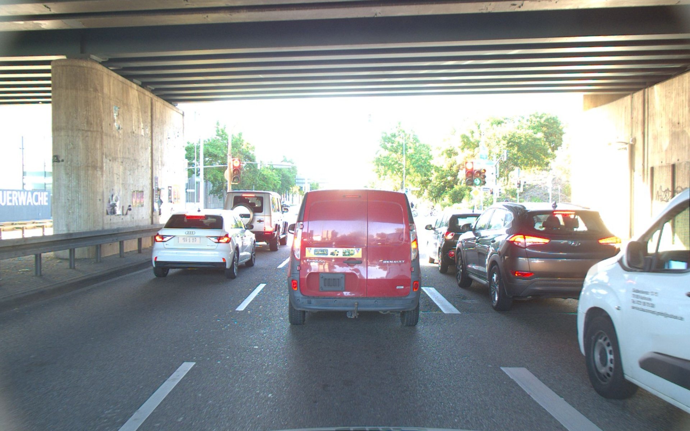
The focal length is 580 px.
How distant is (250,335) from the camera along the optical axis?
7.06 meters

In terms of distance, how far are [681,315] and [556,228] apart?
473 centimetres

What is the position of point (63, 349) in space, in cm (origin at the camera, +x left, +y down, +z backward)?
(309, 141, -624)

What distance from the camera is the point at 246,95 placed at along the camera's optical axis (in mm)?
20655

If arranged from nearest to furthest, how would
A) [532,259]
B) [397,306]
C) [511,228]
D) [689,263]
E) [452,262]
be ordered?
[689,263], [397,306], [532,259], [511,228], [452,262]

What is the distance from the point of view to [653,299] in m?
4.28

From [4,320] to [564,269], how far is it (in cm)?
763

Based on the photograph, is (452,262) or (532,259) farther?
(452,262)

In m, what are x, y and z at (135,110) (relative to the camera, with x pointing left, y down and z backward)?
(6.35, -2.85, -17.11)

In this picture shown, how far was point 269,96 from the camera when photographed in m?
20.6

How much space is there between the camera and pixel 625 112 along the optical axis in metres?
18.0

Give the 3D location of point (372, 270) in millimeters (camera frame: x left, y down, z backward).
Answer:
(-275, 705, -7270)

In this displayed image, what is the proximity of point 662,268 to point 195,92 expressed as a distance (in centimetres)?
1779

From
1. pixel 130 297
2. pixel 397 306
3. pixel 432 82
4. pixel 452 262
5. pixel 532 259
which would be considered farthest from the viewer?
pixel 432 82

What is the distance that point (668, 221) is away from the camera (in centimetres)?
431

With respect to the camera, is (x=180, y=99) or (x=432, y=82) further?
(x=180, y=99)

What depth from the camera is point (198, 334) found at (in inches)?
275

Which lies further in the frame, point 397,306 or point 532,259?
point 532,259

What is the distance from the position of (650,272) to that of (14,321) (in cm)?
744

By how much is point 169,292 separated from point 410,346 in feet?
17.4

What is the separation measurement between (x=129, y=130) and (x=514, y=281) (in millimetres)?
12360

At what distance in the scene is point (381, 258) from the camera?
7263 millimetres

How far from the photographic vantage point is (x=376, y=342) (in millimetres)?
7033
